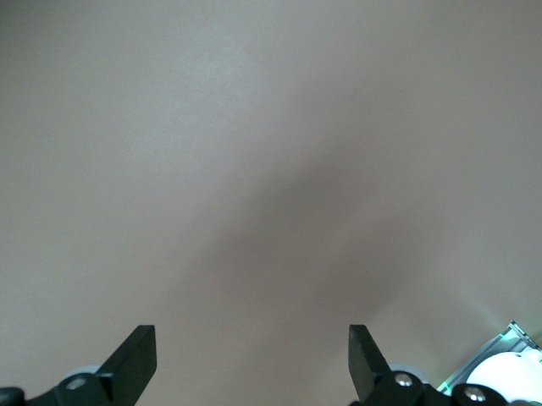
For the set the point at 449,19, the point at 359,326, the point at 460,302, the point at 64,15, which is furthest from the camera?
the point at 460,302

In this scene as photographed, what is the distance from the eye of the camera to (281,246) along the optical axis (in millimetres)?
485

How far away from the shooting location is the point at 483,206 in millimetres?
509

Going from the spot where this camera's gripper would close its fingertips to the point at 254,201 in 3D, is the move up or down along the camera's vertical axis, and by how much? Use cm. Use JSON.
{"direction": "up", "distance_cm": 6.9}

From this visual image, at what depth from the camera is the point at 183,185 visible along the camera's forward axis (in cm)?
44.8

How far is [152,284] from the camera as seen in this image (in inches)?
18.64

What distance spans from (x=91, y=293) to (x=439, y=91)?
57.4 cm

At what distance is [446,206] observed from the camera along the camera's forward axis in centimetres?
50.2

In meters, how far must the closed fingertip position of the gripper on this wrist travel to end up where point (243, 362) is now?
0.40

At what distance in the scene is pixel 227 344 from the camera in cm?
50.9

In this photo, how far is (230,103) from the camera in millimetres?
431

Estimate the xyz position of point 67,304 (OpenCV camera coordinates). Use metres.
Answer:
(-0.294, 0.139, 0.463)

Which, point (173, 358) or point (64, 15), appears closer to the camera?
point (64, 15)

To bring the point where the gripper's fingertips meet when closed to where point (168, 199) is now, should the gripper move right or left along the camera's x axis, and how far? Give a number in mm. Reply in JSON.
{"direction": "left", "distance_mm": 133}

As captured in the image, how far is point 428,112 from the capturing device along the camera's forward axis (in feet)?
1.53

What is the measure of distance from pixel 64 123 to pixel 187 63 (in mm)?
172

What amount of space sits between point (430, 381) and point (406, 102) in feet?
1.55

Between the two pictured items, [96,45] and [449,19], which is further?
[449,19]

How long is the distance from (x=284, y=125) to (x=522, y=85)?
1.161 ft

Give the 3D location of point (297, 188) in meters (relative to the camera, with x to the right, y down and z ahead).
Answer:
(0.034, -0.026, 0.468)

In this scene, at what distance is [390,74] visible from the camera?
1.471 ft

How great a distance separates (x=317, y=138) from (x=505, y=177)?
1.001 feet

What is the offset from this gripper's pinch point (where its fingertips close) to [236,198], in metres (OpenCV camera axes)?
(-0.041, -0.074, 0.296)

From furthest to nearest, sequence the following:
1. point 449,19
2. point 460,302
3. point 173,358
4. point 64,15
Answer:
point 460,302 > point 173,358 > point 449,19 > point 64,15

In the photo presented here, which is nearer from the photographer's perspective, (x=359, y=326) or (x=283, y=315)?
(x=359, y=326)

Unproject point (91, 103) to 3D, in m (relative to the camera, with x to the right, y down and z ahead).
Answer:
(-0.229, -0.130, 0.410)

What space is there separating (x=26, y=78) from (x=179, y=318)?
0.37m
